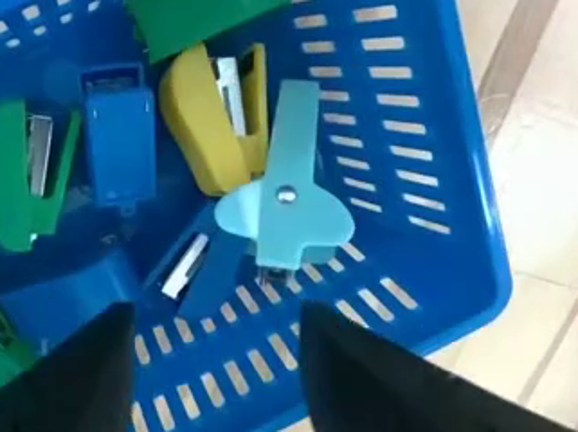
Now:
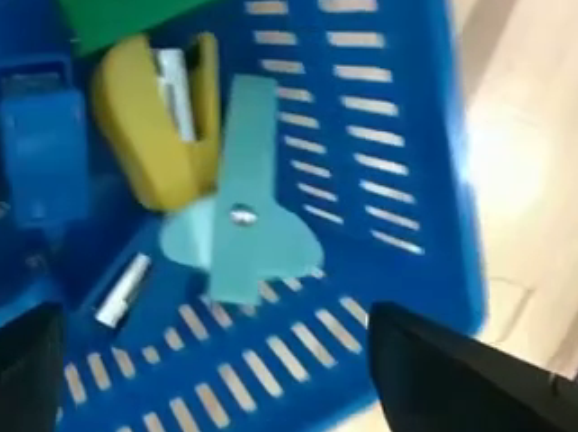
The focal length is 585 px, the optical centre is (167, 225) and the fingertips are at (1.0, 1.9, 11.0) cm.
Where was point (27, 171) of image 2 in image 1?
[106, 157]
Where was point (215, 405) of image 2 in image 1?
[263, 366]
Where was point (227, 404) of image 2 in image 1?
[274, 365]
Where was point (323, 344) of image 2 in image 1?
[362, 318]
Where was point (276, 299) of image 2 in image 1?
[320, 279]
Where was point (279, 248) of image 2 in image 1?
[317, 223]
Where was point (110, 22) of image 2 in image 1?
[175, 34]
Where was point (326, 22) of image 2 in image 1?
[359, 31]
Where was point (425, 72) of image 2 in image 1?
[442, 68]
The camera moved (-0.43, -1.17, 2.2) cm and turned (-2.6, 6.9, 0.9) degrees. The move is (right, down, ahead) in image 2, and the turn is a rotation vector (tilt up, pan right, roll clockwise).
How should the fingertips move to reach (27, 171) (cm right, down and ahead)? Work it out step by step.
Same point in image 1: (106, 157)
Lens distortion: small
With the camera's turn undone = (106, 157) rotated by (2.6, -6.9, -0.9) degrees = (32, 130)
Shift in y = 130 - 171 = -41 px
Pixels from centre = 130 - 225 = -95 px
Depth = (focal length * move down - pixels from centre * move ahead) / shift = (585 * (-1.17) - (-95) * 2.2) / (-41) = (-684.45 - (-209)) / (-41) = -475.45 / (-41) = 11.6 cm
Right of the camera = (x - centre x) * depth / focal length = (27 - 167) * 11.6 / 585 = -2.8 cm
Down from the camera = (y - centre y) * depth / focal length = (171 - 225) * 11.6 / 585 = -1.1 cm
From the fingertips = (right, down, depth) - fingertips = (-2.8, -1.1, 11.6) - (1.0, 1.9, 11.0) = (-3.8, -3.0, 0.6) cm
Between the fingers? no
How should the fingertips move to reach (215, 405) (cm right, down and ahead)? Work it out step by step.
Same point in image 1: (263, 366)
Lens distortion: small
With the camera's turn undone = (263, 366) rotated by (2.6, -6.9, -0.9) degrees = (193, 336)
Shift in y = 336 - 405 = -69 px
Pixels from centre = 336 - 225 = 111 px
Depth = (focal length * move down - pixels from centre * move ahead) / shift = (585 * (-1.17) - 111 * 2.2) / (-69) = (-684.45 - 244.2) / (-69) = -928.65 / (-69) = 13.5 cm
Right of the camera = (x - centre x) * depth / focal length = (215 - 167) * 13.5 / 585 = 1.1 cm
Down from the camera = (y - centre y) * depth / focal length = (405 - 225) * 13.5 / 585 = 4.2 cm
From the fingertips = (right, down, depth) - fingertips = (1.1, 4.2, 13.5) - (1.0, 1.9, 11.0) = (0.1, 2.3, 2.5) cm
Between the fingers? no
